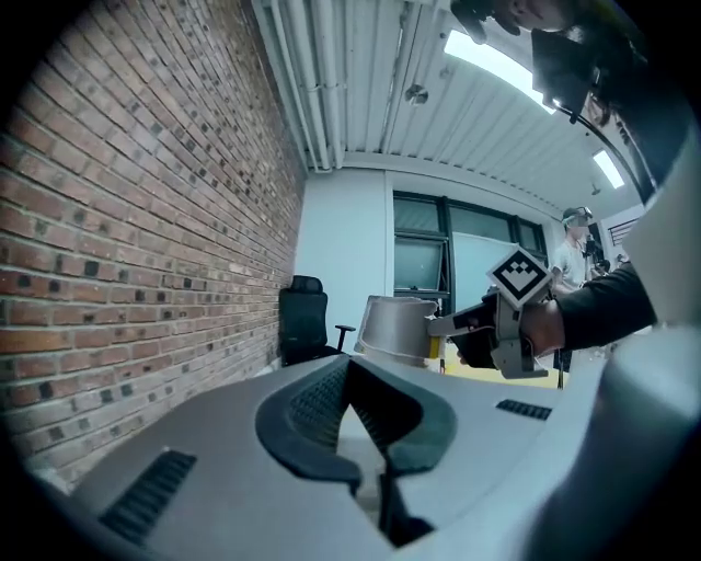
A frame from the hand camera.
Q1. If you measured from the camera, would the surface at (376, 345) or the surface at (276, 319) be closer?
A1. surface at (376, 345)

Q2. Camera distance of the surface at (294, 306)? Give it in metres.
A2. 1.51

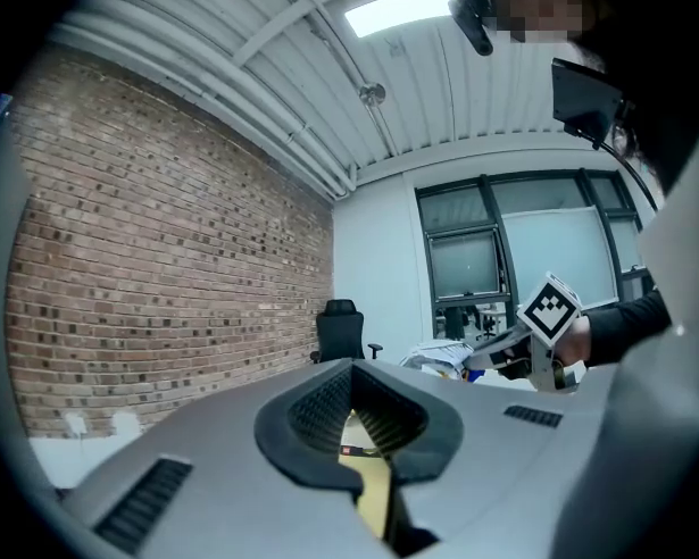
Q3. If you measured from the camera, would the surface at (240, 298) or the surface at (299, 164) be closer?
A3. surface at (240, 298)

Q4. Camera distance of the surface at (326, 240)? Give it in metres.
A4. 2.17

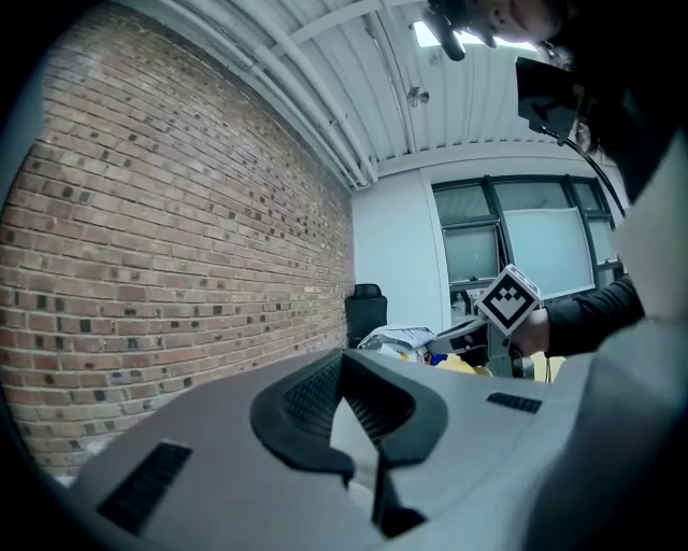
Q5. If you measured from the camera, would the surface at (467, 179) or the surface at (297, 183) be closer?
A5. surface at (297, 183)

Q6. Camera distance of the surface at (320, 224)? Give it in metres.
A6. 1.49

